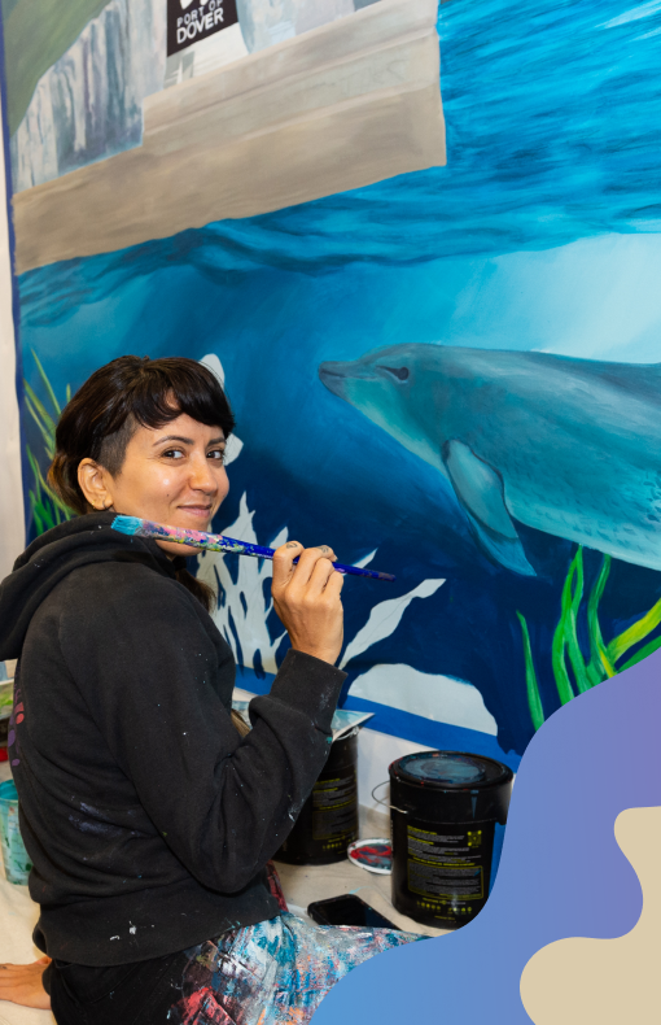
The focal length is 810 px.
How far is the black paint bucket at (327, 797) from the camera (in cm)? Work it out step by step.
Endpoints: (357, 730), (289, 864)
Physical size ≈ 25.4 cm
Apparent size = √((357 - 289)² + (864 - 730)²) = 150 px
Depth = focal length × physical size / apparent size = 810 × 25.4 / 150 = 137.2 cm
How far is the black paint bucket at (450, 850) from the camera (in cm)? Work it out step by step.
Endpoints: (450, 750), (450, 928)
Physical size ≈ 24.7 cm
Apparent size = 928 - 750 = 178 px
Depth = focal length × physical size / apparent size = 810 × 24.7 / 178 = 112.4 cm
